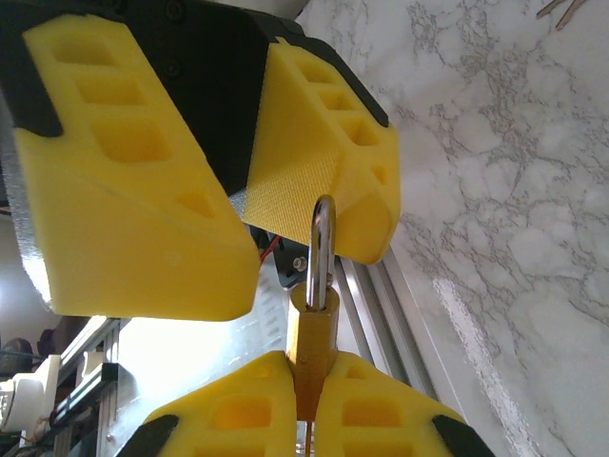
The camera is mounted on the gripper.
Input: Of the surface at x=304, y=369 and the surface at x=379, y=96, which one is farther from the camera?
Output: surface at x=379, y=96
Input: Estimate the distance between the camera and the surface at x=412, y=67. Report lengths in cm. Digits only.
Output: 32.0
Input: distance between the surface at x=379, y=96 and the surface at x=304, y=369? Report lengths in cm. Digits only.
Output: 31.0
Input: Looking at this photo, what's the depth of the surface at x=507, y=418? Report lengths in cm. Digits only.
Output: 20.6
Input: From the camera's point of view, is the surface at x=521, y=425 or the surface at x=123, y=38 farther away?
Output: surface at x=521, y=425
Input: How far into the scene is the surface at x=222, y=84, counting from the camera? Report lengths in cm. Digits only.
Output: 12.1
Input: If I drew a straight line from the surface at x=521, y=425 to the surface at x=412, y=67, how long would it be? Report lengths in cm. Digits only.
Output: 27.4
